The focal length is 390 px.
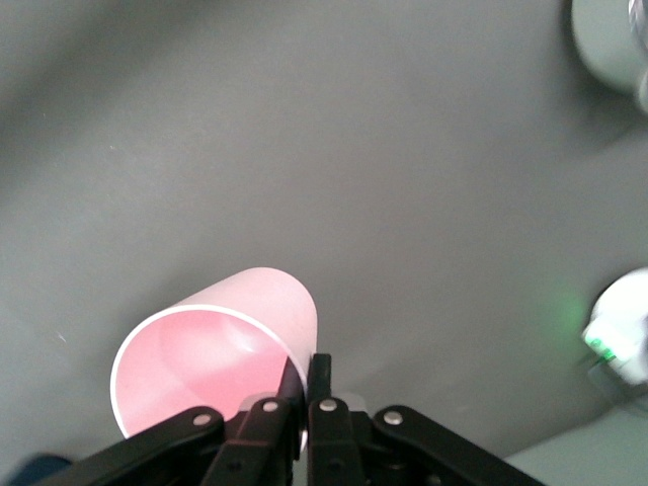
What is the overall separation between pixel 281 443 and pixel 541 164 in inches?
24.84

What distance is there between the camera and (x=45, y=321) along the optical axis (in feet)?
2.42

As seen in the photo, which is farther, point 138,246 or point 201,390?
point 138,246

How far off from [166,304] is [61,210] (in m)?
0.24

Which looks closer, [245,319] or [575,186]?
[245,319]

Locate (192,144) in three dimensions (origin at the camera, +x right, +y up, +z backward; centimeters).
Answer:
(-21.0, 15.7, -61.2)

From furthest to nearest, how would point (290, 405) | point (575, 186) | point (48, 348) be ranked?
point (48, 348) → point (575, 186) → point (290, 405)

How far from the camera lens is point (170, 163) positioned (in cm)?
62.3

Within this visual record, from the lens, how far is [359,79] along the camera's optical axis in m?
0.57

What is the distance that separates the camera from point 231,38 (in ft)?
1.83

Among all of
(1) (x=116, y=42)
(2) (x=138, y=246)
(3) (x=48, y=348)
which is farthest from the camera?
(3) (x=48, y=348)

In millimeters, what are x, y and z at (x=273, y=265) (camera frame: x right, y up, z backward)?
(-91, -37, -679)

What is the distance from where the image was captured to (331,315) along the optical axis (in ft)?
2.32

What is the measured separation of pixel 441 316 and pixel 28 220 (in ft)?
2.42

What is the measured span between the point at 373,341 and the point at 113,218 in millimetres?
503

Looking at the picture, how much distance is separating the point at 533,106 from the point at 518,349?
427mm

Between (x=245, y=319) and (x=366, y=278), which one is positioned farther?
(x=366, y=278)

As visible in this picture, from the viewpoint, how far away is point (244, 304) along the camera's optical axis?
0.15 meters

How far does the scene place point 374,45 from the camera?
0.56 m

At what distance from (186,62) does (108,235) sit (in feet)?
1.05

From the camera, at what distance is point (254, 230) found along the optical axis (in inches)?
25.89

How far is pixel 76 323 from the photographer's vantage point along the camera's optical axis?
0.73 m

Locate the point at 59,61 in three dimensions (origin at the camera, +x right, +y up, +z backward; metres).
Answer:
(-0.397, 0.273, -0.577)
